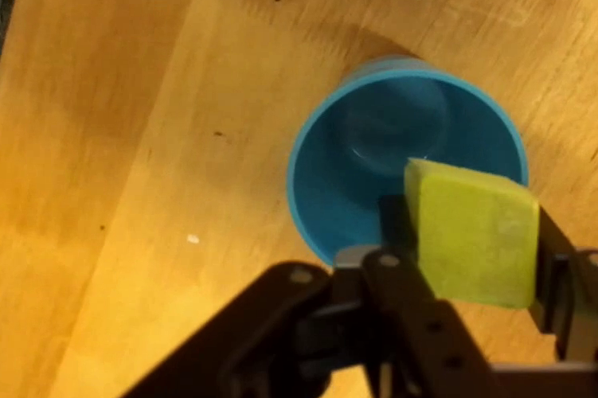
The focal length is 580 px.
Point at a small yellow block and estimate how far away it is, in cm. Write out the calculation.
Location: (473, 209)
Endpoints: (414, 226), (536, 243)
Size in pixels = sqrt((536 - 414)^2 + (243 - 226)^2) = 123 px
Physical size ≈ 3.0 cm
Depth = focal length * physical size / size in pixels = 580 * 3.0 / 123 = 14.1 cm
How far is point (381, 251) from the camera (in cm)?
13.0
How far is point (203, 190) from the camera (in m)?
0.277
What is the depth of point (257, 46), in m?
0.252
